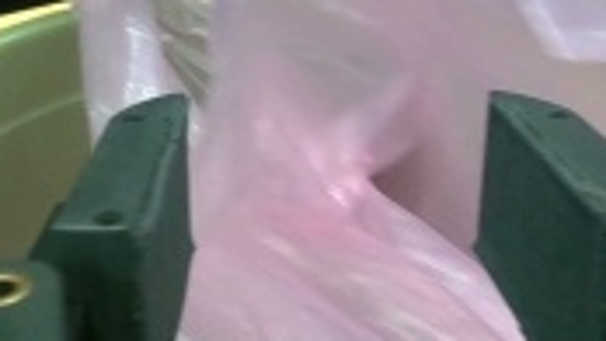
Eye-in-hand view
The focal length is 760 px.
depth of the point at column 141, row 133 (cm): 9.2
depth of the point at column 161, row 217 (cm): 7.9
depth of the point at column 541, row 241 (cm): 8.7
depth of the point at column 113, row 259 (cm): 7.2
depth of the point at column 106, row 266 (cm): 7.2
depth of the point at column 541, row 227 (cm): 8.6
